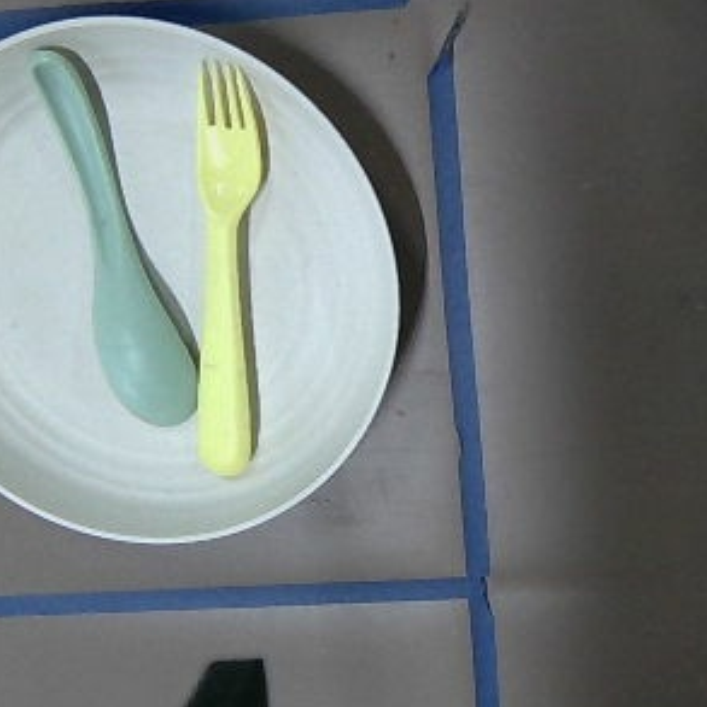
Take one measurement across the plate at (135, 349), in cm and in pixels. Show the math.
True size ≈ 20.6 cm
Opposite edges: (135, 20), (135, 541)
Size in pixels = 541 - 20 = 521 px
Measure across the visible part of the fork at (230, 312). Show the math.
True size ≈ 15.8 cm
Opposite edges: (230, 68), (230, 476)
Size in pixels = 476 - 68 = 408 px
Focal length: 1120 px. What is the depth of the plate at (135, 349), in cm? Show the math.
Distance = focal length × true size / size in pixels = 1120 × 20.6 / 521 = 44.3 cm
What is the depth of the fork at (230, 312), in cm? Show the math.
Distance = focal length × true size / size in pixels = 1120 × 15.8 / 408 = 43.4 cm
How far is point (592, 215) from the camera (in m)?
0.424
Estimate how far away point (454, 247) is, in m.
0.432
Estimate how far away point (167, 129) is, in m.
0.423
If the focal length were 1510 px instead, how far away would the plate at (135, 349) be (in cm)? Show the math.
Distance = focal length × true size / size in pixels = 1510 × 20.6 / 521 = 59.7 cm
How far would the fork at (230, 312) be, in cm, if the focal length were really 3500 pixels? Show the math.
Distance = focal length × true size / size in pixels = 3500 × 15.8 / 408 = 135.5 cm
